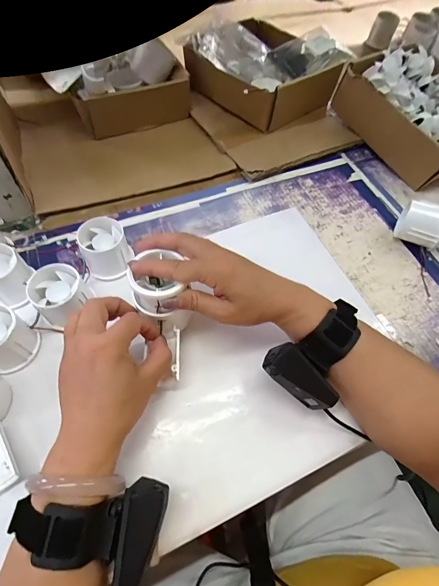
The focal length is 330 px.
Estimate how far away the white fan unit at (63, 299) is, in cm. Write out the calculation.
Edges: (36, 270), (76, 311)
Physical size ≈ 6.1 cm
Apparent size = √((76 − 36)² + (311 − 270)²) = 57 px
Depth = focal length × physical size / apparent size = 330 × 6.1 / 57 = 35.3 cm
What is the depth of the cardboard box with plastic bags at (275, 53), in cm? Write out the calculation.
Edges: (183, 45), (332, 94)
Physical size ≈ 27.5 cm
Apparent size = √((332 − 183)² + (94 − 45)²) = 157 px
Depth = focal length × physical size / apparent size = 330 × 27.5 / 157 = 57.8 cm
